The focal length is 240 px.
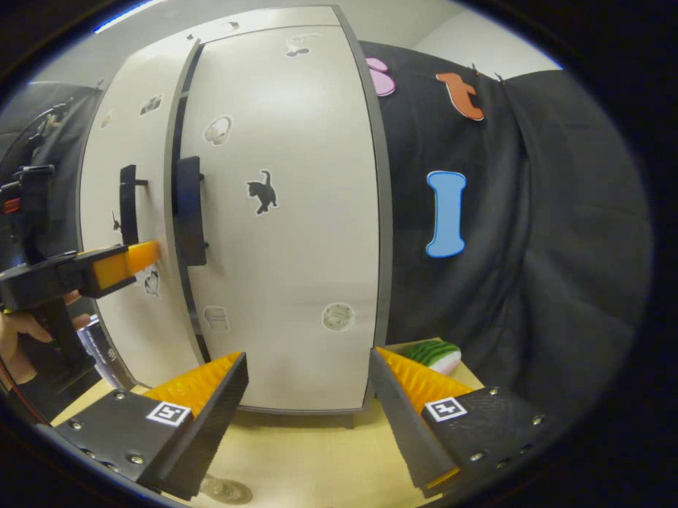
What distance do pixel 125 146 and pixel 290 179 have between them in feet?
0.889

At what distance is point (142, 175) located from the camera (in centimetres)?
20.5

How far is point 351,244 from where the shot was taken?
27.4cm

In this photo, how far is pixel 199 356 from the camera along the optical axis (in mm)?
268

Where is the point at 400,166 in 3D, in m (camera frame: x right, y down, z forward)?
(0.175, -0.270, 0.587)

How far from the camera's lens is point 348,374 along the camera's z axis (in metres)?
0.317

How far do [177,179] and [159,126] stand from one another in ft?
0.363

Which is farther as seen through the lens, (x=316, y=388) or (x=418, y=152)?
(x=418, y=152)

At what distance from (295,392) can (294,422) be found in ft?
0.720

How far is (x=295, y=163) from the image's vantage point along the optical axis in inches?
9.83

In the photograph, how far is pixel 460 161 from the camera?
59.1 centimetres

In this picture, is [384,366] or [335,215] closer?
[384,366]

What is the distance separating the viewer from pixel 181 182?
207mm

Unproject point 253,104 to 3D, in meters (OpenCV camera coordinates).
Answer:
(-0.100, -0.222, 0.226)

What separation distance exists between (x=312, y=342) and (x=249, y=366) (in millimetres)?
116

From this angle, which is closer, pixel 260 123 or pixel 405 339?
pixel 260 123

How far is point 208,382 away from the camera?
0.293ft

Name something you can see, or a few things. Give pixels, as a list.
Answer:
- table (304, 456)
